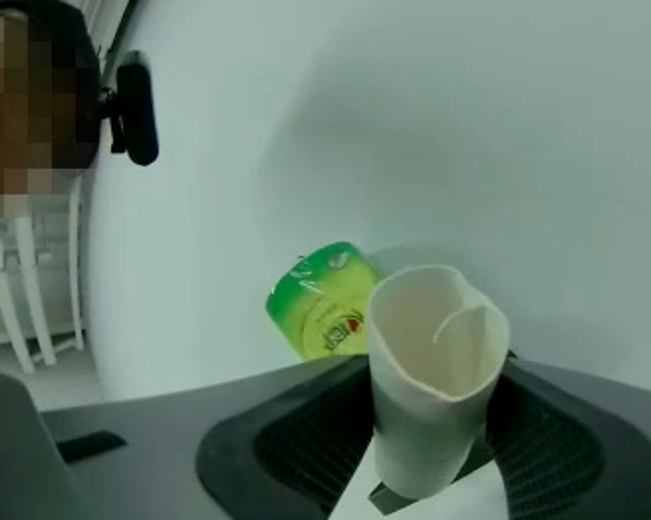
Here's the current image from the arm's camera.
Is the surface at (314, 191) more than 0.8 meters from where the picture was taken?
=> No
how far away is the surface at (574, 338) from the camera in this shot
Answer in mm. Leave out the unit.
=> 170
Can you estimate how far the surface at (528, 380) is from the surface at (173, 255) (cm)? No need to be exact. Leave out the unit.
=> 63
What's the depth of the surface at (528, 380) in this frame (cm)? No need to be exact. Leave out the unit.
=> 7
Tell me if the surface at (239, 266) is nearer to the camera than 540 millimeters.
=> Yes
